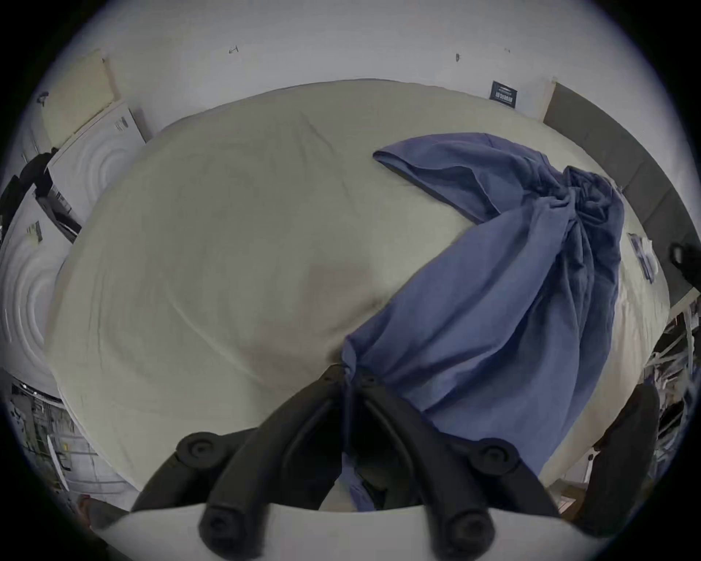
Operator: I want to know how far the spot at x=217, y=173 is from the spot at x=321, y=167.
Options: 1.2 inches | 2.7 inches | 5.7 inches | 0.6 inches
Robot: 5.7 inches
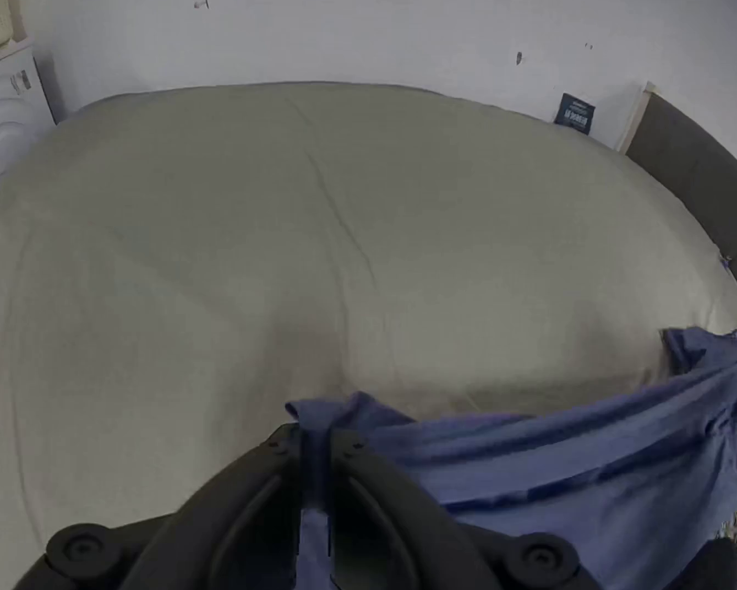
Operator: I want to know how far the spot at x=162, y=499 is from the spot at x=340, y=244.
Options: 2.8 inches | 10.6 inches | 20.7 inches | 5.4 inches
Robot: 10.6 inches
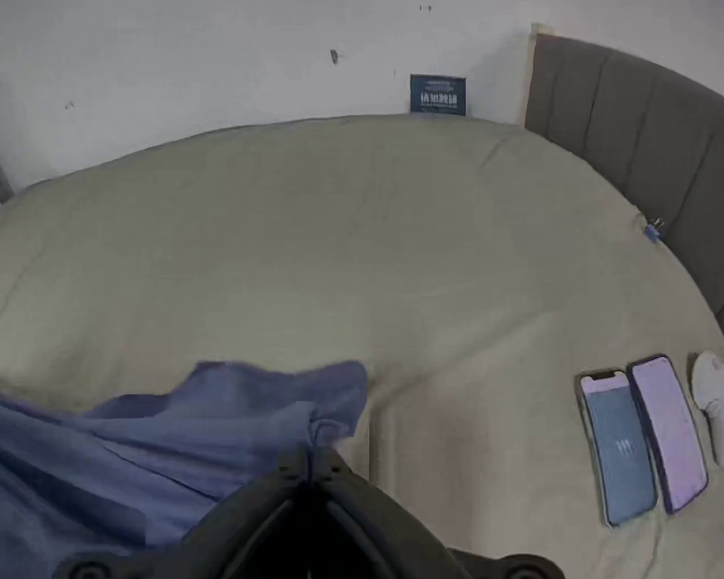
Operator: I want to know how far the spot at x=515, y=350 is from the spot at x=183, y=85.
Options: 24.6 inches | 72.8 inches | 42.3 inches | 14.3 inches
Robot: 42.3 inches
